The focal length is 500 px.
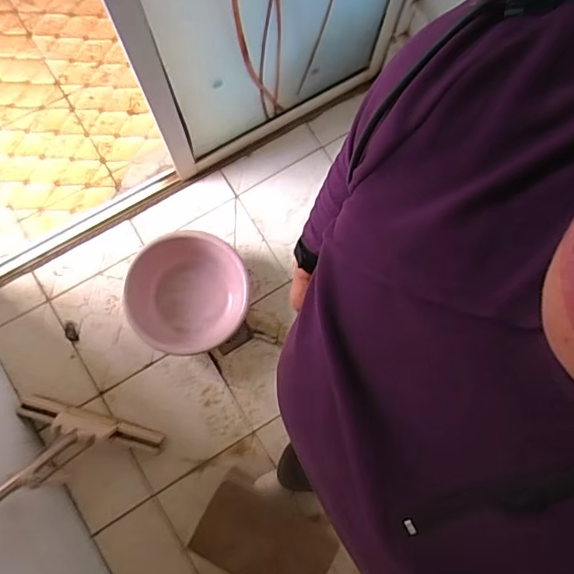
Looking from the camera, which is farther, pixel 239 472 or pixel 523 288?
pixel 239 472

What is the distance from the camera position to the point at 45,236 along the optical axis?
1474 millimetres

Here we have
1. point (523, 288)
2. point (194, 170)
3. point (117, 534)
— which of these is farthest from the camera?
point (194, 170)

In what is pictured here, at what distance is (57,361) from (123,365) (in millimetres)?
179

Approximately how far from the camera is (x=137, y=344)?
1397 millimetres

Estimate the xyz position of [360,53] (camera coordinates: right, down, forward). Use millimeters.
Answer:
(216, -688, 1465)

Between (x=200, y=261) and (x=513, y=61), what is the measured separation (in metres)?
1.277

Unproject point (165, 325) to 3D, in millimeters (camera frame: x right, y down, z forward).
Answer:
(-332, 105, 1357)

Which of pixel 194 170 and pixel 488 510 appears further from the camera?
pixel 194 170

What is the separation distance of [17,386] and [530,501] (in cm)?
140.9

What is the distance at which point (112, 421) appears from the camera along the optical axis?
51.21 inches

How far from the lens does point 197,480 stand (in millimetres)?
1329

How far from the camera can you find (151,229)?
1.443m

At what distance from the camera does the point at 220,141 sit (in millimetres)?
1431

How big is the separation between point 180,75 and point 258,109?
1.119ft

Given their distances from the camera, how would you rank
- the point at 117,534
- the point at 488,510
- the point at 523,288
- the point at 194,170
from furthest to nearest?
the point at 194,170 > the point at 117,534 > the point at 488,510 > the point at 523,288

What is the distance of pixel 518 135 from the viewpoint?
0.666ft

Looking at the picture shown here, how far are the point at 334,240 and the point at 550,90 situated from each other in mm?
140

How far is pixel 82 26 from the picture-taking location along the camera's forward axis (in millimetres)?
1641

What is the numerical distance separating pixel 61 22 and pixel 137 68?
0.881 m

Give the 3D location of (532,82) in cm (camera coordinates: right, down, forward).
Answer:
(9.8, -8.2, 19.9)

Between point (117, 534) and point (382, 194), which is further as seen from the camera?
point (117, 534)

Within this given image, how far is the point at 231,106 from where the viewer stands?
1303mm
